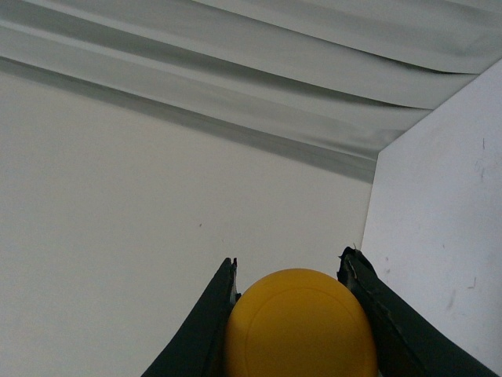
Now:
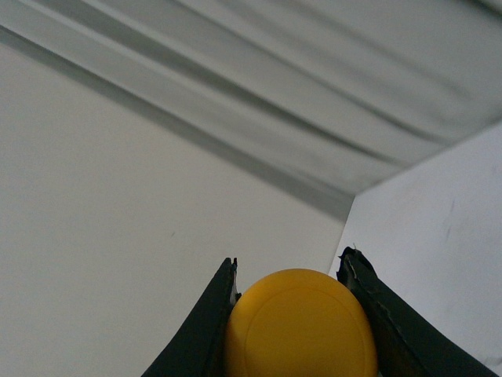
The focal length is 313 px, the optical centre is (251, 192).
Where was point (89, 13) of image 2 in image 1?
[71, 22]
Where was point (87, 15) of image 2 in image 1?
[70, 24]
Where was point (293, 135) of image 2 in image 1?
[300, 102]
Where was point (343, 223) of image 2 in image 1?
[370, 184]
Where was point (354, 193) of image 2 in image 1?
[377, 150]
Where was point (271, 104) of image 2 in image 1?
[270, 75]
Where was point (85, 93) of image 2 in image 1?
[90, 103]
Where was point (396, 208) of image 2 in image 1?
[423, 158]
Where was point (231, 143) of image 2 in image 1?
[240, 123]
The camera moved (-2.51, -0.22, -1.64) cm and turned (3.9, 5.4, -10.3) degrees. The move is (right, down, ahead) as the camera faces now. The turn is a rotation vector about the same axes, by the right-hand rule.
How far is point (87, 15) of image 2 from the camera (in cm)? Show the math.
Match in image 1: (70, 24)
Lens distortion: small
Without the rotation = (70, 24) rotated by (-3.9, -5.4, 10.3) degrees = (69, 10)
Disparity in x = 69 - 87 = -18 px
Pixels from centre = 69 - 251 = -182 px
Depth = (focal length * move right - pixels from centre * move ahead) / disparity = (313 * (-2.51) - (-182) * (-1.64)) / (-18) = (-785.63 - 298.48) / (-18) = -1084.11 / (-18) = 60.2 cm
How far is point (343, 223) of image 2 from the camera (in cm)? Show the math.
Match in image 1: (370, 184)
Lens distortion: small
Without the rotation = (370, 184) rotated by (-3.9, -5.4, 10.3) degrees = (335, 223)
Disparity in x = 335 - 343 = -8 px, too small to triangulate
Estimated depth ~ 90.0 cm
